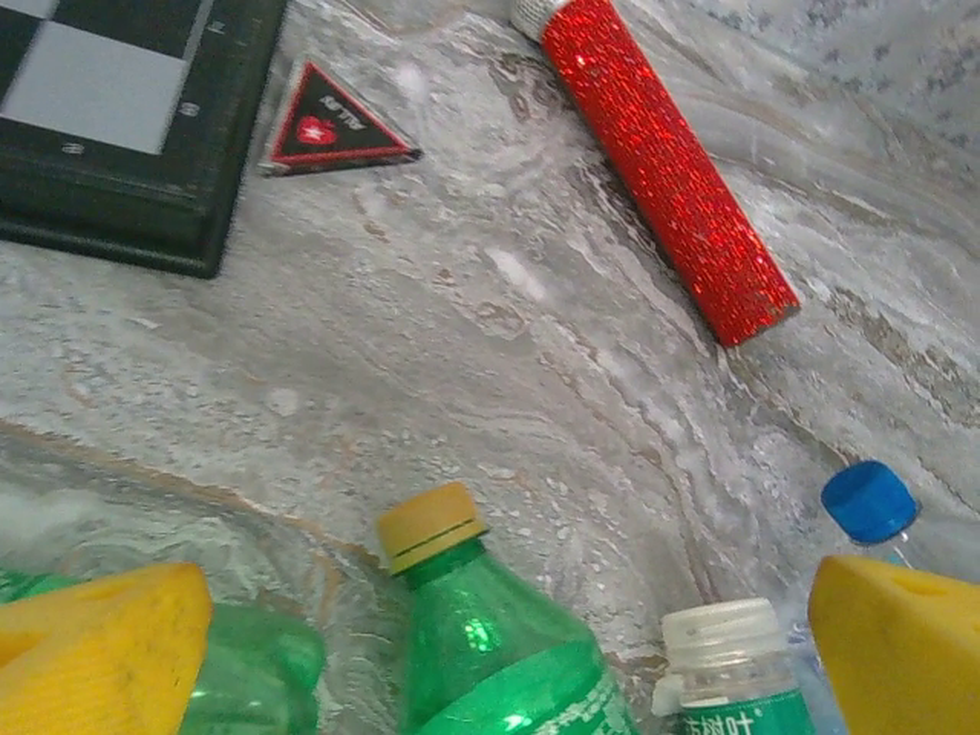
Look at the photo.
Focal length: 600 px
If I tell someone to run a cable straight from the camera to one object, which needs less cable, the small triangular card at pixel 325,130 or the green bottle at pixel 501,659?
=> the green bottle
If the camera's far clipping plane were pulled steadily inward, which of the small triangular card at pixel 325,130 or the green bottle at pixel 501,659 would get clipped first?
=> the small triangular card
When the small triangular card at pixel 325,130 is dragged toward the photo's centre, which side of it leads, left or right?
=> right
Which way should the small triangular card at pixel 325,130 slide to reach the farther side edge of the photo, left or right?
=> right
